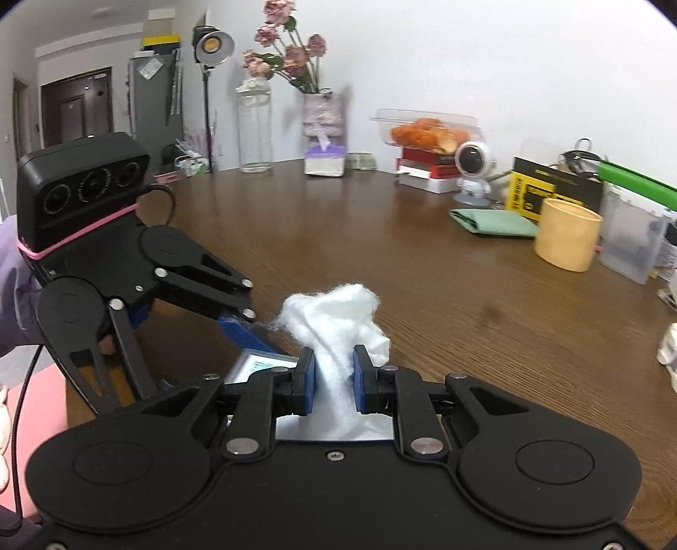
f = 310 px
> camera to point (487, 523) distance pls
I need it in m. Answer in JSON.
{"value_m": 0.03}
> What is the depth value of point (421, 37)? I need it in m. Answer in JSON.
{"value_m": 0.61}
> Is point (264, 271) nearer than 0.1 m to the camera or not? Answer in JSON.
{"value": false}
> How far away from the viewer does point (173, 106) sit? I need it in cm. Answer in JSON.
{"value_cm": 234}
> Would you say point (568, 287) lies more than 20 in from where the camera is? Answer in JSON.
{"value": false}
